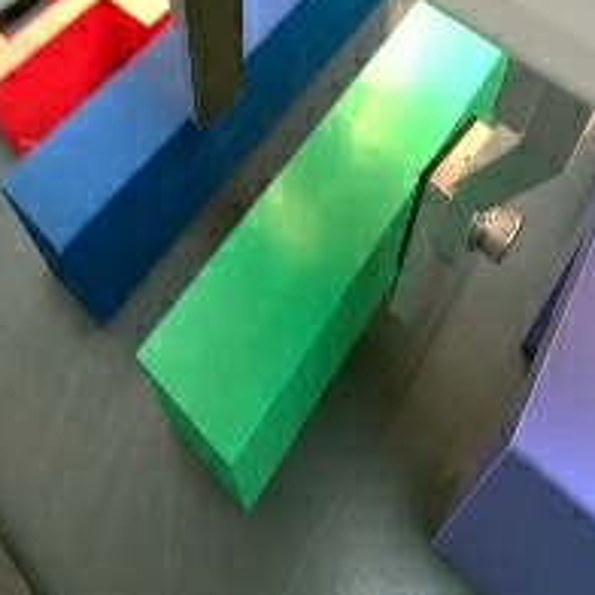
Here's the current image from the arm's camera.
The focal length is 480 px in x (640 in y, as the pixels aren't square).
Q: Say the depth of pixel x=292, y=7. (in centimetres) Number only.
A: 19.2
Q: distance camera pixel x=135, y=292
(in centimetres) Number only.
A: 18.1
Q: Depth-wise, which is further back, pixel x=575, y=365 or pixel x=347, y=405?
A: pixel x=347, y=405
